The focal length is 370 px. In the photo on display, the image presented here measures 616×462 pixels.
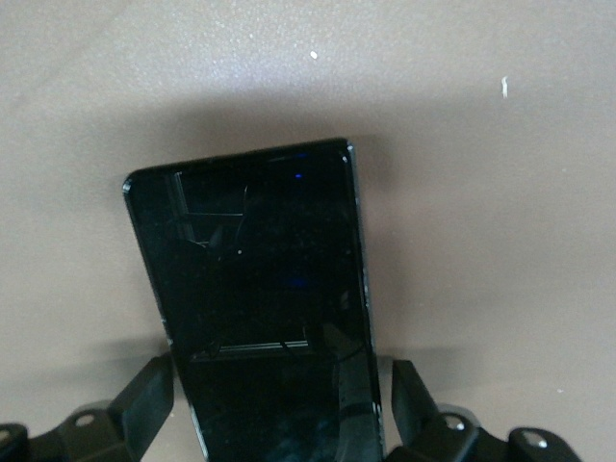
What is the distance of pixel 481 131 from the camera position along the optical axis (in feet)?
0.384

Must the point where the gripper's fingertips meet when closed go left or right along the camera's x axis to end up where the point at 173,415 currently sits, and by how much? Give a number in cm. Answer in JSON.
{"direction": "left", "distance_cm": 4.6}

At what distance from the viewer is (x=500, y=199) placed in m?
0.124

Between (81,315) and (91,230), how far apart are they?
3.5 centimetres

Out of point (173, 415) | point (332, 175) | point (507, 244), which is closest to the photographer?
point (332, 175)

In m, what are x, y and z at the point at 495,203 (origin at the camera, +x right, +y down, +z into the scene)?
(0.062, -0.010, 0.125)

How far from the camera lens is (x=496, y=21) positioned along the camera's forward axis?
0.107m

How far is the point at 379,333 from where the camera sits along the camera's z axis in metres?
0.141

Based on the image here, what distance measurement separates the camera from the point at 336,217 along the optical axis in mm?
114

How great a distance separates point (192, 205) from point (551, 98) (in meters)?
0.115

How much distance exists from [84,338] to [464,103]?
158mm

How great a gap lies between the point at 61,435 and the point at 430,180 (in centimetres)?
13.1

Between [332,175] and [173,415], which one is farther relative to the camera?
[173,415]

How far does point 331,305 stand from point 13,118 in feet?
0.378

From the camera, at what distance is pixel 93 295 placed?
134 millimetres

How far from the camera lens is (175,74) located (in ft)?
0.361

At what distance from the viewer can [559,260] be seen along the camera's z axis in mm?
132

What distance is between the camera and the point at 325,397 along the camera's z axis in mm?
135

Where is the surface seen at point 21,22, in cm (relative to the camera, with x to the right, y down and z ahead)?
(-8.2, -5.9, 10.5)

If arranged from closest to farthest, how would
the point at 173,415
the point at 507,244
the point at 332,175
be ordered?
the point at 332,175 < the point at 507,244 < the point at 173,415

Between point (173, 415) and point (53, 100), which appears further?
point (173, 415)

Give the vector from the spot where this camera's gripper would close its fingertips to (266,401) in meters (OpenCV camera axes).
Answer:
(-0.005, 0.002, -0.028)

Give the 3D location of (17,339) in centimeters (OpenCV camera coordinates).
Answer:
(-11.1, 4.0, 14.0)

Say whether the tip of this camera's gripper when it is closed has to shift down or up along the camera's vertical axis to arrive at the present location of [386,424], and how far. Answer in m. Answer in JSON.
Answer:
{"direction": "down", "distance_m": 0.022}

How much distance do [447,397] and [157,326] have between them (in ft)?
0.390

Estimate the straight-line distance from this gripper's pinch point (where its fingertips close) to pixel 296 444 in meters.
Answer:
0.031

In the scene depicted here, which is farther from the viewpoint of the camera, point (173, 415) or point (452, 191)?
point (173, 415)
